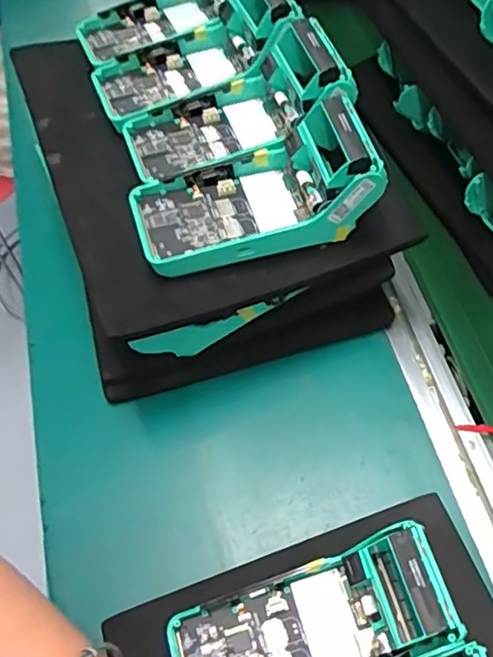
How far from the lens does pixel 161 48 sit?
0.550 metres

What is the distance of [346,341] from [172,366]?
14.7cm

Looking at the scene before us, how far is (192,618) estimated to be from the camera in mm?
353

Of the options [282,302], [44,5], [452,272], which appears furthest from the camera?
[44,5]

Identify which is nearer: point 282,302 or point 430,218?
point 282,302

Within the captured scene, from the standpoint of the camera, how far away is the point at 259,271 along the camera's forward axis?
43.8 cm

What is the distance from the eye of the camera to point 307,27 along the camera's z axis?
0.466 metres

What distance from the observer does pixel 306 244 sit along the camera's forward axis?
436 mm

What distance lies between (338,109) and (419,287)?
19.7cm

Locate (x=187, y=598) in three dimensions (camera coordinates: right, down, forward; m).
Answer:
(-0.040, 0.184, 0.375)

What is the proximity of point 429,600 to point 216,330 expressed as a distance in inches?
10.02

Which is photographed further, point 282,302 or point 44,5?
point 44,5

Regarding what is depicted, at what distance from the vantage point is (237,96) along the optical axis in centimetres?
51.5

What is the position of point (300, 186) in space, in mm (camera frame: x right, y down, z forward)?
(42, -101, 447)

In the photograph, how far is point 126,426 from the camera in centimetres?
48.7

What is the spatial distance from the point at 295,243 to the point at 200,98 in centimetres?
15.9

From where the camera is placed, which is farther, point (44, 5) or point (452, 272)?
point (44, 5)

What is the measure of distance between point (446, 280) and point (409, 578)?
31.9 cm

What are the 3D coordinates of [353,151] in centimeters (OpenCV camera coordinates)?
(7.4, -11.4, 40.1)

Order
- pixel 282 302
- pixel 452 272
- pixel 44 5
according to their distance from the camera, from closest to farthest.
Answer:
pixel 282 302
pixel 452 272
pixel 44 5

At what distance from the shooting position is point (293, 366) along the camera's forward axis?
1.587ft

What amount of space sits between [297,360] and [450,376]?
0.133m

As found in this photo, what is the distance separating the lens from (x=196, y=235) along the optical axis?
0.438m
